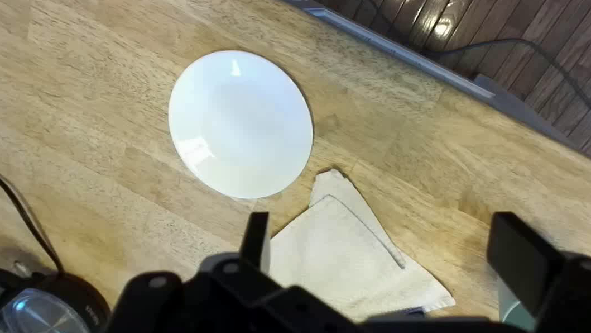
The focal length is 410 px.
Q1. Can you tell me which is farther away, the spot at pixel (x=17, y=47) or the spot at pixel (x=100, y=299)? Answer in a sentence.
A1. Ranking the spot at pixel (x=17, y=47) and the spot at pixel (x=100, y=299) by depth, the farther comes out as the spot at pixel (x=100, y=299).

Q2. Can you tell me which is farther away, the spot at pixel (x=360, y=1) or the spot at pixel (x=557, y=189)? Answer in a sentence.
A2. Ranking the spot at pixel (x=360, y=1) and the spot at pixel (x=557, y=189) by depth, the farther comes out as the spot at pixel (x=360, y=1).

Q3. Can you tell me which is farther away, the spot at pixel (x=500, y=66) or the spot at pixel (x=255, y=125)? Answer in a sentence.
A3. Ranking the spot at pixel (x=500, y=66) and the spot at pixel (x=255, y=125) by depth, the farther comes out as the spot at pixel (x=500, y=66).

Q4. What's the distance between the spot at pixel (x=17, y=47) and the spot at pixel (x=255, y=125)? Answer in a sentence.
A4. The distance separating the spot at pixel (x=17, y=47) and the spot at pixel (x=255, y=125) is roughly 12.5 inches.

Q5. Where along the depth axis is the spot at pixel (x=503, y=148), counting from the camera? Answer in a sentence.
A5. The camera depth at the spot at pixel (x=503, y=148) is 16.4 inches.

